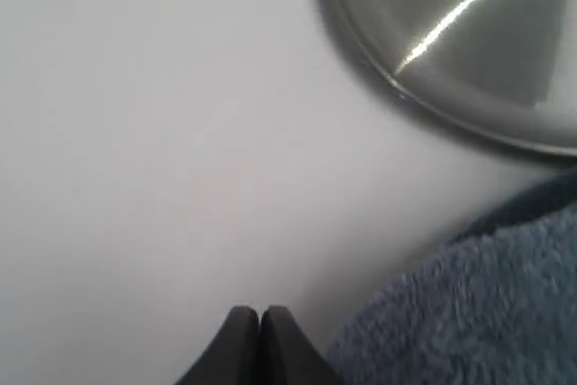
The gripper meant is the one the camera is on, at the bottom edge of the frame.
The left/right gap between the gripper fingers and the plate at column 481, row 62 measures 0.111 meters right.
